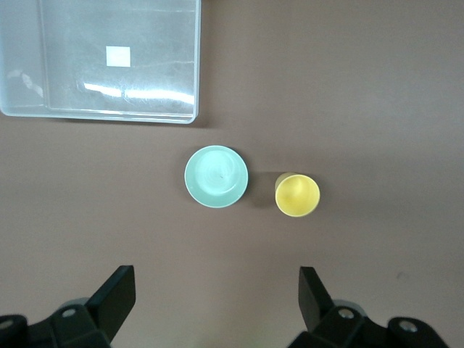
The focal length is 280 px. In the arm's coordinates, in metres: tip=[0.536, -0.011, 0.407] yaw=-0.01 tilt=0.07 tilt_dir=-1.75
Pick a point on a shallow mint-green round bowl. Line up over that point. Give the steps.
Shallow mint-green round bowl: pixel (216, 172)
Spot straight below the gripper: (231, 177)
Gap right in the picture ~ -0.030 m
Gap up in the picture ~ 0.011 m
Picture right, in the arm's axes = (cos(yaw), sin(yaw)) = (cos(-0.01), sin(-0.01)) = (1.000, -0.010)
Picture up, in the arm's axes = (-sin(yaw), cos(yaw)) = (0.010, 1.000)
Move = gap right * picture right + gap up * picture up = -0.030 * (1.000, -0.010) + 0.011 * (0.010, 1.000) = (-0.030, 0.011) m
Target = tip + move = (0.536, -0.011) + (-0.030, 0.011) = (0.506, 0.000) m
Distance to move = sqrt((-0.030)**2 + 0.011**2) = 0.032 m
Lined up to begin with (within 0.02 m)? 0.032 >= 0.02, so no
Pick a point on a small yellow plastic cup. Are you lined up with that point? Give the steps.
Small yellow plastic cup: pixel (297, 191)
Spot straight below the gripper: (231, 177)
Gap right in the picture ~ 0.127 m
Gap up in the picture ~ -0.025 m
Picture right, in the arm's axes = (cos(yaw), sin(yaw)) = (cos(-0.01), sin(-0.01)) = (1.000, -0.010)
Picture up, in the arm's axes = (-sin(yaw), cos(yaw)) = (0.010, 1.000)
Move = gap right * picture right + gap up * picture up = 0.127 * (1.000, -0.010) + (-0.025) * (0.010, 1.000) = (0.127, -0.026) m
Target = tip + move = (0.536, -0.011) + (0.127, -0.026) = (0.663, -0.037) m
Distance to move = sqrt(0.127**2 + (-0.026)**2) = 0.130 m
Lined up (within 0.02 m)? 0.130 >= 0.02, so no
